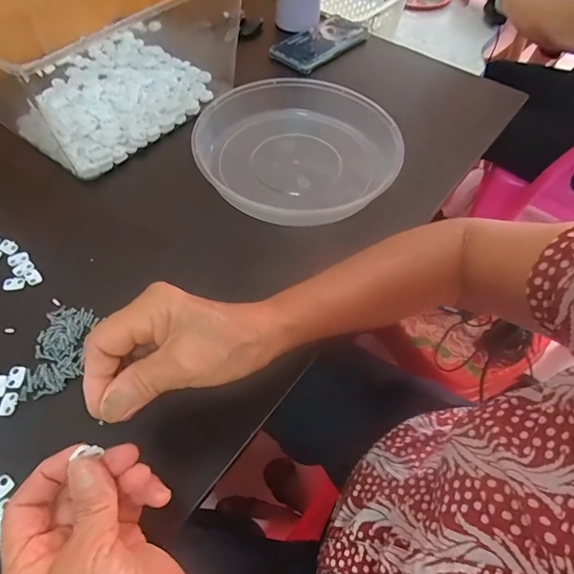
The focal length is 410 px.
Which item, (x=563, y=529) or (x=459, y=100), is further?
(x=459, y=100)

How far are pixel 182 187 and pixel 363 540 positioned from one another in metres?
0.380

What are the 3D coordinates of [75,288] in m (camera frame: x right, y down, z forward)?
(-0.203, 0.002, 0.388)

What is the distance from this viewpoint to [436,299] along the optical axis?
344mm

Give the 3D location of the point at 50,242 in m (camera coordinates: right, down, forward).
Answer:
(-0.246, -0.046, 0.420)

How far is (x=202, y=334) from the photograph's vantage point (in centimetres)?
23.0

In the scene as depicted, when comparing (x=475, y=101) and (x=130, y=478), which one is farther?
(x=475, y=101)

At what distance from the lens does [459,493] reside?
0.251m

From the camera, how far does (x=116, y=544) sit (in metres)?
0.200

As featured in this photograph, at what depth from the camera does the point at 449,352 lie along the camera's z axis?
722 mm

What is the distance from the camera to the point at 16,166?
47.2 cm

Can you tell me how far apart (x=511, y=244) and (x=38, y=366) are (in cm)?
39.6

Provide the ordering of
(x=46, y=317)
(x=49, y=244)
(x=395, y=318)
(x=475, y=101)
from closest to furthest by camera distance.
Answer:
(x=395, y=318)
(x=46, y=317)
(x=49, y=244)
(x=475, y=101)

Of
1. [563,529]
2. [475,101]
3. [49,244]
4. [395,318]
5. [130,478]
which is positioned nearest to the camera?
[563,529]

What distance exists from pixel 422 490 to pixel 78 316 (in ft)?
1.073

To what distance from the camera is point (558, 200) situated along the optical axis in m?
0.967

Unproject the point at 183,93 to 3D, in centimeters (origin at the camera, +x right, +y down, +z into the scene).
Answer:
(-14.3, -26.6, 56.9)

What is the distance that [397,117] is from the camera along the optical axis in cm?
71.9

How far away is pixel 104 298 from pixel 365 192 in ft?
1.004

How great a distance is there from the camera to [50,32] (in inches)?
23.97

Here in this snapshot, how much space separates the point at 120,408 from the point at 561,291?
0.264 metres

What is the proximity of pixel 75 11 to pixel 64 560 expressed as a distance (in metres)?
0.737

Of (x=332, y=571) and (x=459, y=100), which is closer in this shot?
(x=332, y=571)
